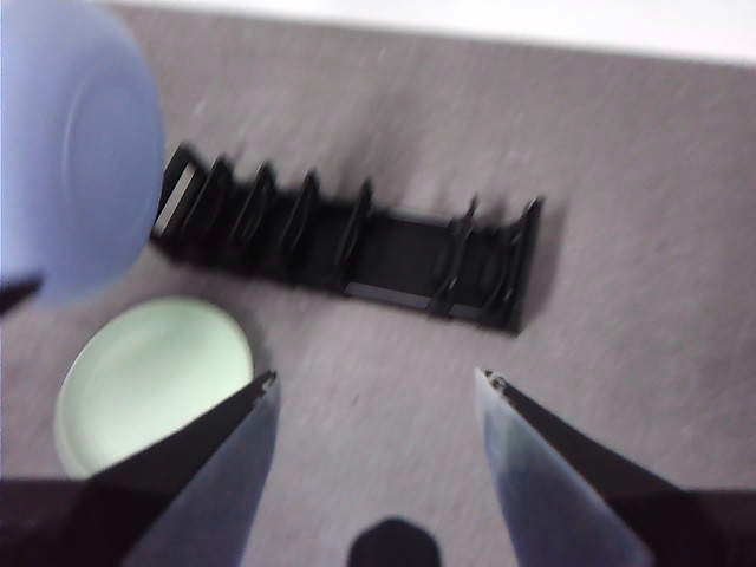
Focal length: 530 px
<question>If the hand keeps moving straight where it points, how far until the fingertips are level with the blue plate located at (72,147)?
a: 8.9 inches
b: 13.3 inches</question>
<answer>a</answer>
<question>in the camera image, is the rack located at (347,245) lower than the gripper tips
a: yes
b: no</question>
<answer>b</answer>
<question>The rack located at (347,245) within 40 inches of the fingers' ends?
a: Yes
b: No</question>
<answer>a</answer>
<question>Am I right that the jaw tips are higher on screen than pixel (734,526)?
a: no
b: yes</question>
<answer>b</answer>
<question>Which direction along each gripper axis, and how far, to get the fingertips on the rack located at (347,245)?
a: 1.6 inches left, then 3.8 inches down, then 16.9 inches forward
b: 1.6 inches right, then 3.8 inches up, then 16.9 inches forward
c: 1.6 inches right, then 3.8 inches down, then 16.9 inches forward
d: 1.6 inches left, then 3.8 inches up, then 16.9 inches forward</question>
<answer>a</answer>
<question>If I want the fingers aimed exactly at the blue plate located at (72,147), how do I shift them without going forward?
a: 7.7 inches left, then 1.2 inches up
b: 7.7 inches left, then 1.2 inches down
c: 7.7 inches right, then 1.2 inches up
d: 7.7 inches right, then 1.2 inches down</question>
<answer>a</answer>
